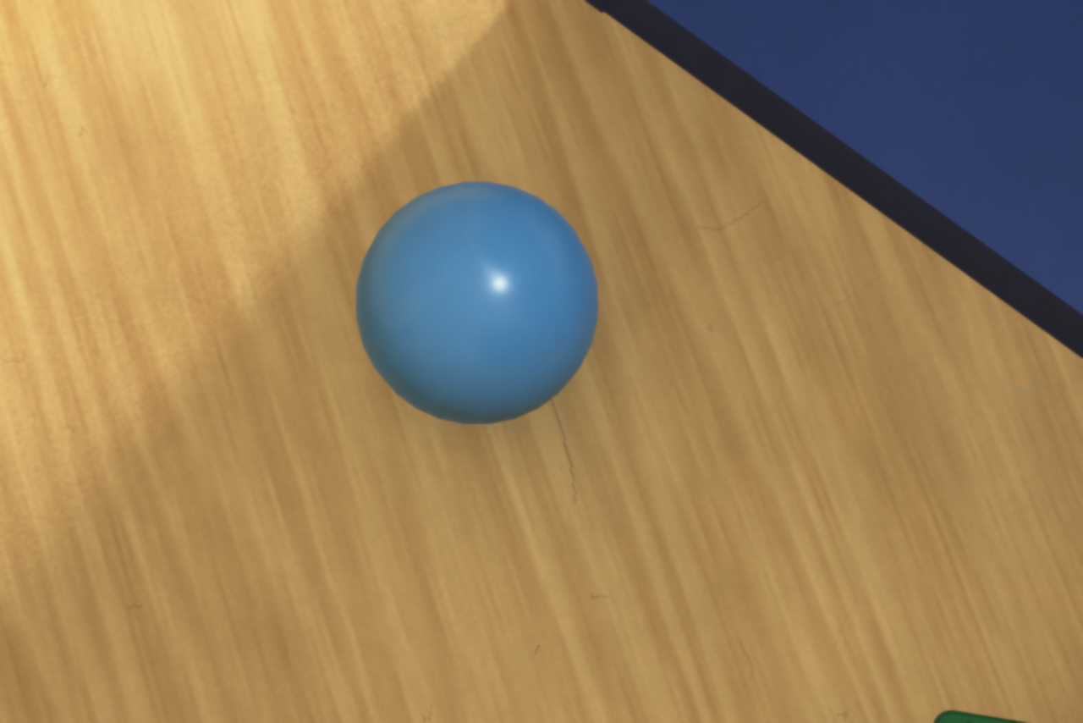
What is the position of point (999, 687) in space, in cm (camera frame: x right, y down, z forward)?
(8.0, 5.7, 59.1)

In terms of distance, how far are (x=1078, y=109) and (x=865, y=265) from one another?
48mm

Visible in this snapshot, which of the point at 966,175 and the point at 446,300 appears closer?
the point at 446,300

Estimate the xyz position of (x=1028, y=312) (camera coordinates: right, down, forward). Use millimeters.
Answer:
(89, -9, 617)

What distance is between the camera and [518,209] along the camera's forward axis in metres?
0.584

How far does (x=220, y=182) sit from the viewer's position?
63.0 cm

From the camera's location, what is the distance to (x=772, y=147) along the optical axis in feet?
2.078

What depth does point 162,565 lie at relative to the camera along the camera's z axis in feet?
1.966

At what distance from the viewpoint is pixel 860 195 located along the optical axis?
62.9 cm

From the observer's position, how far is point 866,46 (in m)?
0.625

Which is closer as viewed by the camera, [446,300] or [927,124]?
[446,300]

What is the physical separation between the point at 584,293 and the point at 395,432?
0.156 ft

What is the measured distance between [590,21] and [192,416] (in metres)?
0.109

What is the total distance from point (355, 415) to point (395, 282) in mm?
39

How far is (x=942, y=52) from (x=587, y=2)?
69mm

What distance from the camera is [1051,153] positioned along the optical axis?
24.25 inches

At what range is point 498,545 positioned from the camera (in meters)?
0.601

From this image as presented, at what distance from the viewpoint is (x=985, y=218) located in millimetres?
611

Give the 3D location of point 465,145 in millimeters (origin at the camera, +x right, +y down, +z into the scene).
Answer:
(-14, -40, 633)

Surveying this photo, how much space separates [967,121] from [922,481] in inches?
2.64
